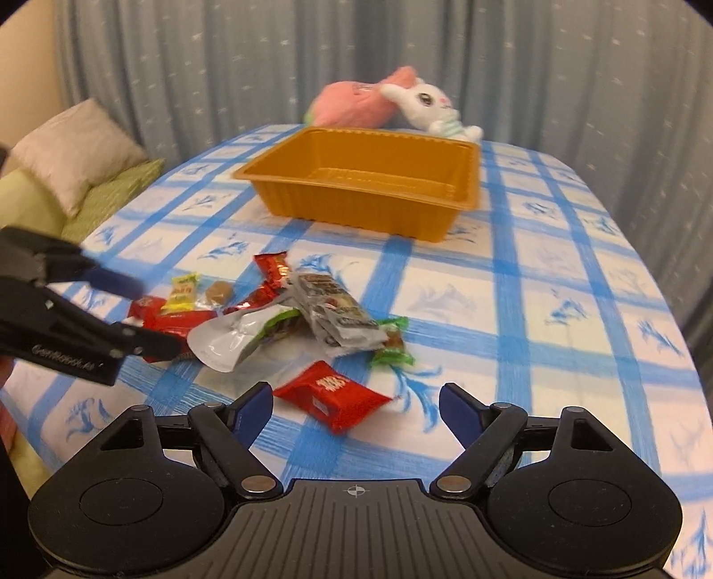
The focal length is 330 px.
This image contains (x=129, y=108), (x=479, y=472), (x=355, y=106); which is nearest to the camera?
(x=479, y=472)

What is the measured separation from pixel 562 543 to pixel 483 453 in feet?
0.104

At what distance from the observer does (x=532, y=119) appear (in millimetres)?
665

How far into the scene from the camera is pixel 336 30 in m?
0.634

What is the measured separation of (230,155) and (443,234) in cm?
49.7

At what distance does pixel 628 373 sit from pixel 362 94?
0.616m

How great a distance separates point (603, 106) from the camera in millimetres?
543

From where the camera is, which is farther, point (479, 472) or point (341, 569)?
point (479, 472)

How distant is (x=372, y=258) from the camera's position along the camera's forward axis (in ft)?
1.070

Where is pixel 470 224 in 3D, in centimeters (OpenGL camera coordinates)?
(13.9, 10.1, -37.7)

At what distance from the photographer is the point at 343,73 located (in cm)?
72.7

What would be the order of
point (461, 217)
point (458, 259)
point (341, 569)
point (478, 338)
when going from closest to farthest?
point (341, 569) → point (478, 338) → point (458, 259) → point (461, 217)

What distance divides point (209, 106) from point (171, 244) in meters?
0.769

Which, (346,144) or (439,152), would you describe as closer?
(439,152)

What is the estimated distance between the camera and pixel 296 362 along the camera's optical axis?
232 millimetres

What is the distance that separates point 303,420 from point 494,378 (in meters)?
0.134

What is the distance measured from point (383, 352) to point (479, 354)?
7.4 centimetres

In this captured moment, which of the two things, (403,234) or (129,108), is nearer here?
(403,234)

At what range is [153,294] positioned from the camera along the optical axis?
11.45 inches

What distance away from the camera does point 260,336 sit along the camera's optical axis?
0.658 ft

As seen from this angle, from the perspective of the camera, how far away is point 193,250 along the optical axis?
1.130 feet

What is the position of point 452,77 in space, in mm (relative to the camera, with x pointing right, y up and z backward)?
(232, 554, -634)

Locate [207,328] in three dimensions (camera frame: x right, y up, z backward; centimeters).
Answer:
(-9.9, -1.4, -20.7)
